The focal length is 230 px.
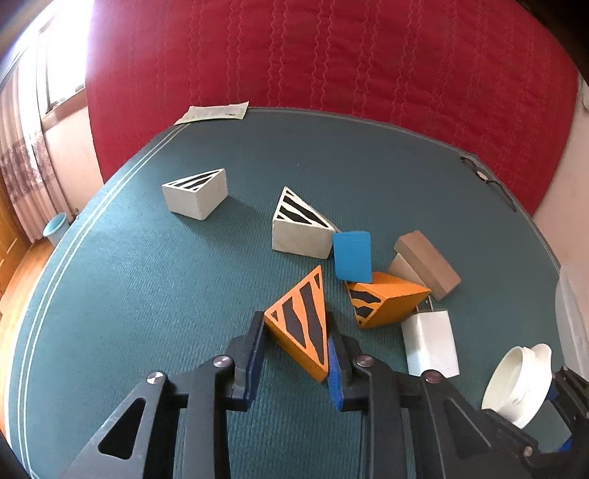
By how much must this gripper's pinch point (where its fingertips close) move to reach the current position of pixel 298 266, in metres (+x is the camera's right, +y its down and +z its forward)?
(0.002, -0.030, 0.030)

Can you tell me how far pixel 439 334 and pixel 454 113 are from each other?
60.8 cm

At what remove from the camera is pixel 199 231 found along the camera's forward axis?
0.174 meters

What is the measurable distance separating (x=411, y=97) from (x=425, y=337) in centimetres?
56.1

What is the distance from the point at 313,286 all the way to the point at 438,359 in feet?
0.274

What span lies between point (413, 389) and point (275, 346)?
0.080m

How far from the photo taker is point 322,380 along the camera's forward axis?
100 mm

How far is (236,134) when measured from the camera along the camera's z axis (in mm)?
314

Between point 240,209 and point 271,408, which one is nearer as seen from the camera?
point 271,408

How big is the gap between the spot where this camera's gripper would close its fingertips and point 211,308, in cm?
5.3

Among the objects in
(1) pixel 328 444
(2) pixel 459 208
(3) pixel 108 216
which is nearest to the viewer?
(1) pixel 328 444

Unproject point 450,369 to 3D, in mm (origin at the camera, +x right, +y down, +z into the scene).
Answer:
(88, 62, 96)

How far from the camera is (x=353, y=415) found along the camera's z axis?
0.325 ft

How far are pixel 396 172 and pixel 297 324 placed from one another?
0.877 feet

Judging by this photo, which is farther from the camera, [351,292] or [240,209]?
[240,209]

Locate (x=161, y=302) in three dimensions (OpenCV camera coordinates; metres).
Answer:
(-0.090, 0.029, 0.131)

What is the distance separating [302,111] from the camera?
42.7 centimetres

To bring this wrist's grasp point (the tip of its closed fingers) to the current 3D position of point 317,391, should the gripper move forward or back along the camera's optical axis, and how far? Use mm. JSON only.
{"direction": "back", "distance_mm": 23}

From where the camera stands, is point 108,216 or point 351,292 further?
point 108,216

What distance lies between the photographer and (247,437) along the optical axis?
0.088m

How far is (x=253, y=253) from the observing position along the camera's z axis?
16.4 cm

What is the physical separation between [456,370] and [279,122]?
16.95 inches

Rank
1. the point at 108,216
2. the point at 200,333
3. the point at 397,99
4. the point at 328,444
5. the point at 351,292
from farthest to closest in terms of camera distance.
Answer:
the point at 397,99 → the point at 108,216 → the point at 351,292 → the point at 200,333 → the point at 328,444

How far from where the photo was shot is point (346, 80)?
0.392 metres

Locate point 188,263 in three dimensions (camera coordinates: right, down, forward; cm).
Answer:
(-7.9, 0.3, 15.3)

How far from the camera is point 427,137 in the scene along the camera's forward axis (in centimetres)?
44.4

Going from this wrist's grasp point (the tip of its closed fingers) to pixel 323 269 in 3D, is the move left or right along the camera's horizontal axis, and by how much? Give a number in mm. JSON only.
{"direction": "right", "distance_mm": 19}
